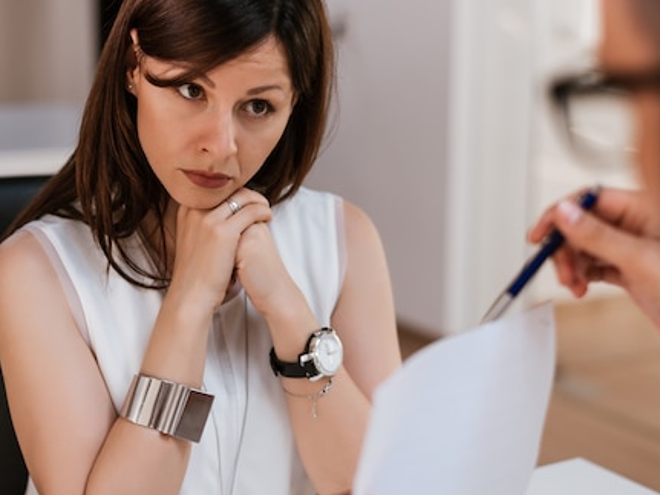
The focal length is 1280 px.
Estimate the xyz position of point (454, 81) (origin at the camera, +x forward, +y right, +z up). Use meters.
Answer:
(4.21, 0.41, 0.55)

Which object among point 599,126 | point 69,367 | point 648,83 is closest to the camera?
point 648,83

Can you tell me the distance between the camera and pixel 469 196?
4.30 metres

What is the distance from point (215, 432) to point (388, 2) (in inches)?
125

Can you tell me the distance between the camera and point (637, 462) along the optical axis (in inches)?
139

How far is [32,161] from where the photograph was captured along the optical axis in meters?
3.76

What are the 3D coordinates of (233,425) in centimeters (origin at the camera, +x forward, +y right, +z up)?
(150, -11, -21)

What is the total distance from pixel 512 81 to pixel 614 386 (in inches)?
40.8

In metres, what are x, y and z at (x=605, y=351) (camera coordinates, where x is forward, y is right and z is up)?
(4.21, 0.91, -0.34)

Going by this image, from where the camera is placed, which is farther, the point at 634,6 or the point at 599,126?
the point at 599,126

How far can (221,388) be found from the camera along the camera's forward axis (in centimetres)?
149

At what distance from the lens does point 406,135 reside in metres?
4.47

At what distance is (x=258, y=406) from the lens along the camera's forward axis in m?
1.50

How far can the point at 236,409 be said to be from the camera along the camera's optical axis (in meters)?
1.49

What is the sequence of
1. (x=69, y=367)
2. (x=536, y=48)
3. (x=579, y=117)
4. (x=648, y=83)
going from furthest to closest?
(x=536, y=48) > (x=69, y=367) > (x=579, y=117) > (x=648, y=83)

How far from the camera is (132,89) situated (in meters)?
1.44

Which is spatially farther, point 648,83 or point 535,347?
point 535,347

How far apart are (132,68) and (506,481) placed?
2.19 feet

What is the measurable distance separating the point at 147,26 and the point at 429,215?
10.2 ft

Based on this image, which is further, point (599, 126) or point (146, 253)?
point (146, 253)

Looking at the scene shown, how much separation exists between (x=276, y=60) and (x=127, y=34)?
0.17m

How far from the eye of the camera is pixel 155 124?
1.37 metres

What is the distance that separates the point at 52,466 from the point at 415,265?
329 centimetres
